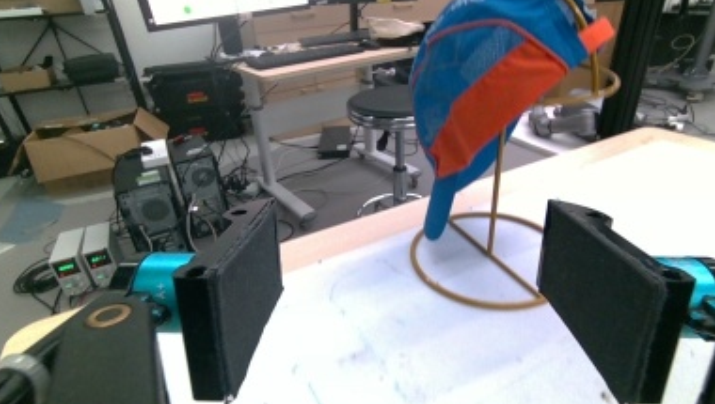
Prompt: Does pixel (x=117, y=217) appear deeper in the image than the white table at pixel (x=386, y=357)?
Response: Yes.

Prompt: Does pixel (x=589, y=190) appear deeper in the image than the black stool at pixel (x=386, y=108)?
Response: No.

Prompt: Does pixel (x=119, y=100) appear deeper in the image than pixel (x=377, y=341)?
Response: Yes.

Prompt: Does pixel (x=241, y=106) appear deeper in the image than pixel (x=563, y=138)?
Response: Yes.

